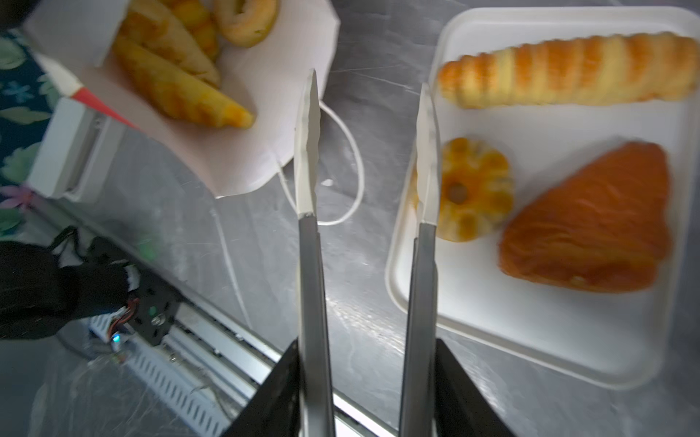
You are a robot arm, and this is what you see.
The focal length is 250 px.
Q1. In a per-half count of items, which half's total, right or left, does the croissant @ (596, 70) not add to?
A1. left

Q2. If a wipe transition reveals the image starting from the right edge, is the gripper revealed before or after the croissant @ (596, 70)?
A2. after

